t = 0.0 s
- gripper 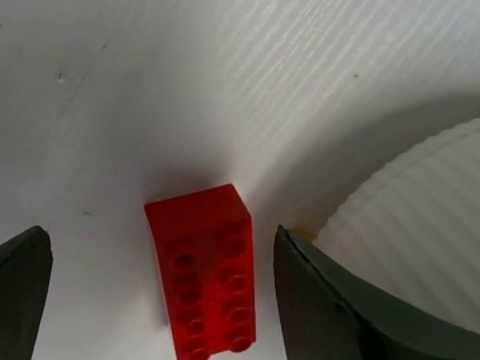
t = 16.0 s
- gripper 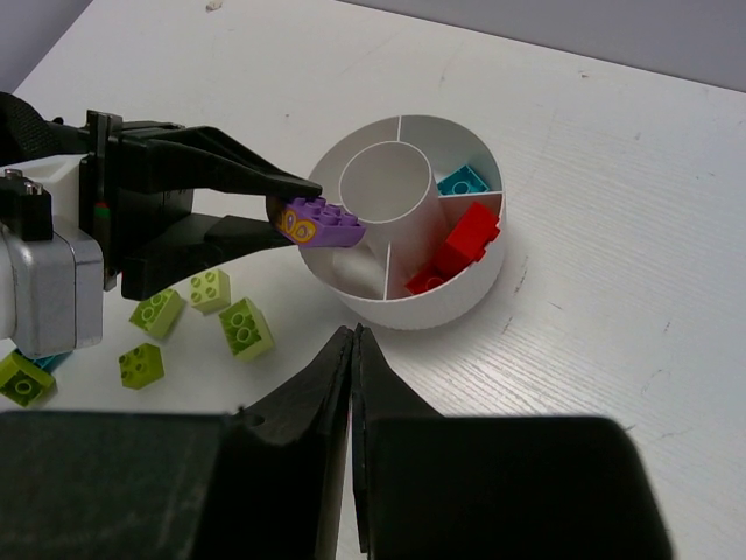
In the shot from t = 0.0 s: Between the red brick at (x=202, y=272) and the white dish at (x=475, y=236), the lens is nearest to the white dish.
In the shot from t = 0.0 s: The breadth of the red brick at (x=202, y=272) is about 0.03 m.
